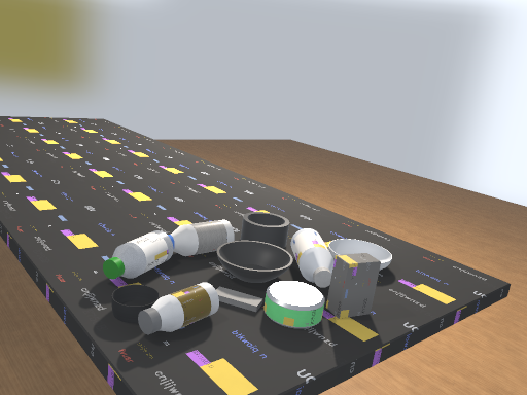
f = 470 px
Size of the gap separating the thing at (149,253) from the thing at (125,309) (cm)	4 centimetres
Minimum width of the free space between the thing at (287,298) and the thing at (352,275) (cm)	2 centimetres
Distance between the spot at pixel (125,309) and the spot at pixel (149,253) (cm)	14 centimetres
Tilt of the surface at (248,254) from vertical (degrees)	45 deg
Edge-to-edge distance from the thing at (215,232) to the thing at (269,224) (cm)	5 centimetres
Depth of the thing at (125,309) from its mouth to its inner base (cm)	2 centimetres
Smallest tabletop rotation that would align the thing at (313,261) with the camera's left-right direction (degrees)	85 deg
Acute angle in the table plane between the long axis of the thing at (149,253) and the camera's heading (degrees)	22 deg
